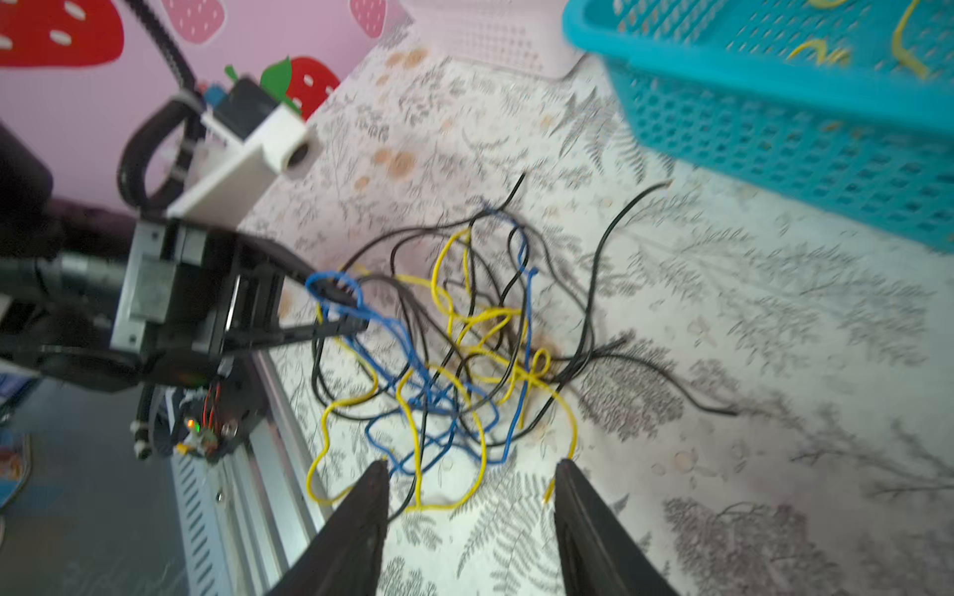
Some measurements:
Would a person facing the camera need to reach to their left to get the blue basket at pixel 839,135? Answer: Yes
If the image were mirrored left to right before planning, on which side, left or right, would the blue basket at pixel 839,135 appear? Answer: Left
